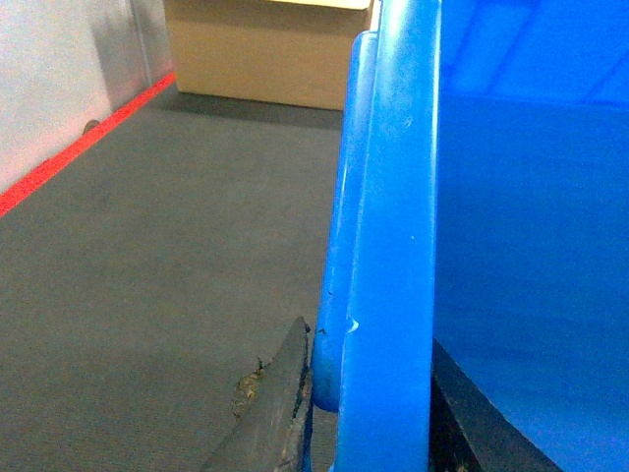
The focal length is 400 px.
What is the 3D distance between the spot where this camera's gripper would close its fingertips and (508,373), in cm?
17.1

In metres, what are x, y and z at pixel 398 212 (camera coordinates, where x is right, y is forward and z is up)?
(0.015, 0.079, 0.006)

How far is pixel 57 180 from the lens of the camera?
67.4 cm

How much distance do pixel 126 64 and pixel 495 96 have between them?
0.963m

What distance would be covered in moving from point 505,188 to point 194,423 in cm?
32.5

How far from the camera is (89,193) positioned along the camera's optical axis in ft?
2.127

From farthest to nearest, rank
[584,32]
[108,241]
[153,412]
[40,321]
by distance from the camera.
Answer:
[108,241], [40,321], [153,412], [584,32]

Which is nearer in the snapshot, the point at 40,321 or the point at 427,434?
the point at 427,434

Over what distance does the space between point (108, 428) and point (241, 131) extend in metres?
0.662

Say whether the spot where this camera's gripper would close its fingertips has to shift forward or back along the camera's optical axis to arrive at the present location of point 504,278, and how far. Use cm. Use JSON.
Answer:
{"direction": "forward", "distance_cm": 14.8}

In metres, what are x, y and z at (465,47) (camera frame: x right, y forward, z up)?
(0.087, 0.244, 0.121)

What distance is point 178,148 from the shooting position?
793 mm

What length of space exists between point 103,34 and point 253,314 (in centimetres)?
78.5

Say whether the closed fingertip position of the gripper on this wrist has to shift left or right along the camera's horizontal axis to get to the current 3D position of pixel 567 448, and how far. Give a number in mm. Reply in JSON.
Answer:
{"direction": "right", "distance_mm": 122}

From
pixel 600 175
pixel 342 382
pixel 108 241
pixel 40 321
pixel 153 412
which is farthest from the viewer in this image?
pixel 108 241

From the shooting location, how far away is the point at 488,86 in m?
0.275

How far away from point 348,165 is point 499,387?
0.201 m

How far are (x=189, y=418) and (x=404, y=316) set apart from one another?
0.353 metres

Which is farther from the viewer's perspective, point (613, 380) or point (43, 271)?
point (43, 271)

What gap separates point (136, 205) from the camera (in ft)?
2.072

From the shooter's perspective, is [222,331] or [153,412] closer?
[153,412]

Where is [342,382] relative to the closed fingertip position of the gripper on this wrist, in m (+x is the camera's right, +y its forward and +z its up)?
(-0.006, -0.037, 0.001)

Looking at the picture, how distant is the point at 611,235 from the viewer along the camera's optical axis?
0.848ft

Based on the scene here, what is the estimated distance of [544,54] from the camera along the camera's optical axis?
0.812 feet

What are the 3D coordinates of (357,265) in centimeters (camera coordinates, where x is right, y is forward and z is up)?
(0.6, 7.3, -0.4)

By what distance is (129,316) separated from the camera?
45.3cm

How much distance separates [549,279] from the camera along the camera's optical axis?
24.9cm
